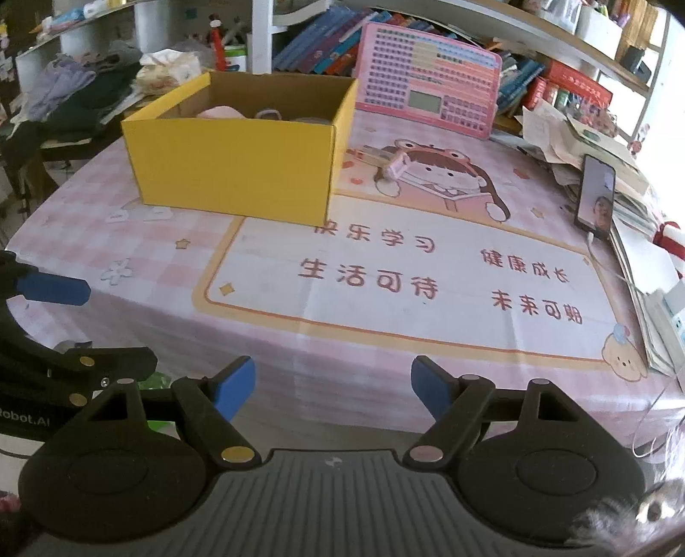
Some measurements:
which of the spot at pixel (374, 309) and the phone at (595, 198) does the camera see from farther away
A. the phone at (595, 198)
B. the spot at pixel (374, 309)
A.

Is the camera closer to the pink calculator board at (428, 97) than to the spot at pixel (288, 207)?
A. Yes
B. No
B.

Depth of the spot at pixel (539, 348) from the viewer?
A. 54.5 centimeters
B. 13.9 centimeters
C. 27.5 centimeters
C.

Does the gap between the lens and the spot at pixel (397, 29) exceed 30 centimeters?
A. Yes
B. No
A.

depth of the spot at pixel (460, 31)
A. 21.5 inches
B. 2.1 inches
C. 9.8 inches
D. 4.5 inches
A.

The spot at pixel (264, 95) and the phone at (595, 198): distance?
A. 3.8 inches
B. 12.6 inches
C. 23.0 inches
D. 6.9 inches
C.

